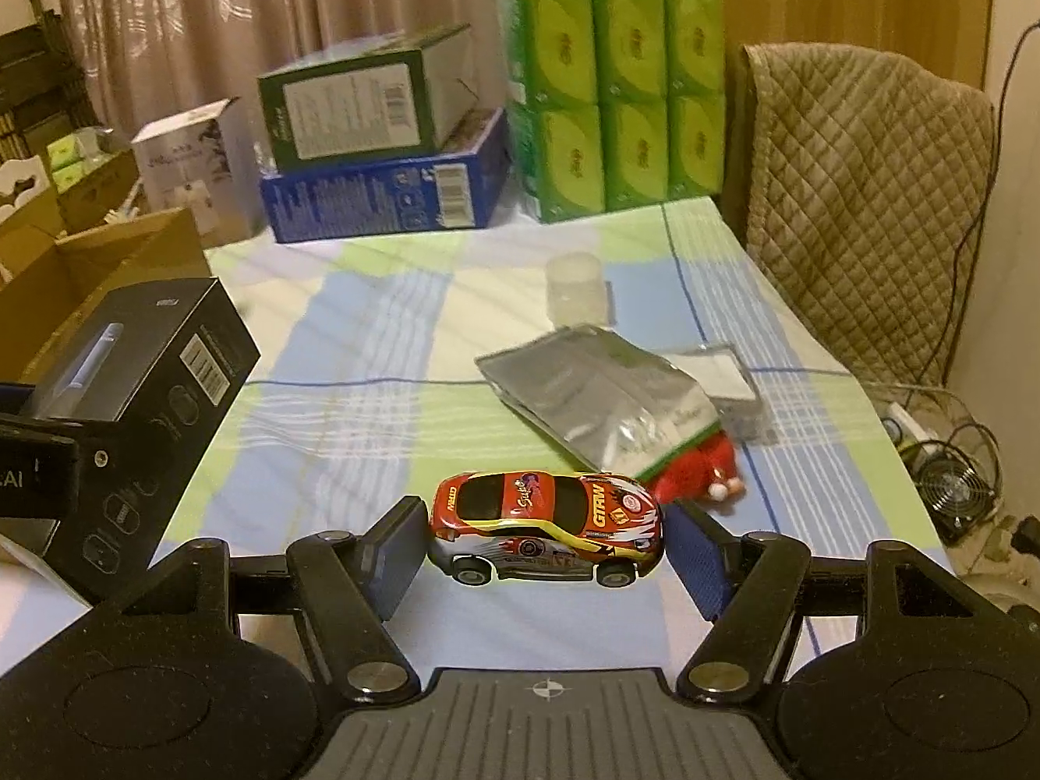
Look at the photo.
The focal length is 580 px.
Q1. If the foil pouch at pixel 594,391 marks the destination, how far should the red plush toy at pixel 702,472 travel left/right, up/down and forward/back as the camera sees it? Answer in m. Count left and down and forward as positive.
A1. +0.059, -0.045, +0.028

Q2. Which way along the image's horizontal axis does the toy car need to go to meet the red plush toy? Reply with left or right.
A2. right

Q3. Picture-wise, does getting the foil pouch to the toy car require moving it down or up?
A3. down

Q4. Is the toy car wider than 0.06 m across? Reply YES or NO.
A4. NO

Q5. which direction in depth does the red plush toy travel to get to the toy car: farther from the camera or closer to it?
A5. closer

